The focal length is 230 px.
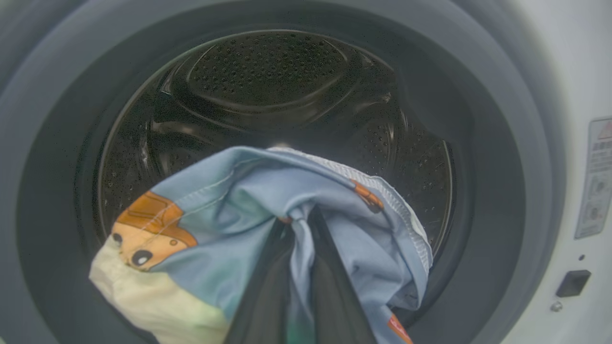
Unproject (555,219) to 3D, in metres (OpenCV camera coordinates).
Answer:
(0.157, 0.021, 0.141)

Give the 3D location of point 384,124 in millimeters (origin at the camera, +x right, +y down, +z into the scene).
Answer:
(156, -123, 471)

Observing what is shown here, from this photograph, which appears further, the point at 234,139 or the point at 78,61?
the point at 234,139

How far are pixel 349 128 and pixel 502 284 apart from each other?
36.6 centimetres

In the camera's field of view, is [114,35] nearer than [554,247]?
Yes

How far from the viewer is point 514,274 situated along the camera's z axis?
150mm

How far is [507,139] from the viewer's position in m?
0.122

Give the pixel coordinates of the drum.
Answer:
(267, 81)

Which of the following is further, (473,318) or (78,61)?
(473,318)

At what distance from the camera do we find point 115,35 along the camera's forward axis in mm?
83

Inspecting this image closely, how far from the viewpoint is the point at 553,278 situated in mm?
159

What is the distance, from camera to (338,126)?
46.6cm

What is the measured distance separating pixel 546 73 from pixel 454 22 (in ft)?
0.193

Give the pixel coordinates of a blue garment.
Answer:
[229,190]

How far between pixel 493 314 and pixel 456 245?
0.057 meters

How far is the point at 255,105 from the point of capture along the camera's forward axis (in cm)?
43.7

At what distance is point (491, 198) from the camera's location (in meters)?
0.160

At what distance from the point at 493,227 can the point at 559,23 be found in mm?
126

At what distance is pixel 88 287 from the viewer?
14.9 centimetres
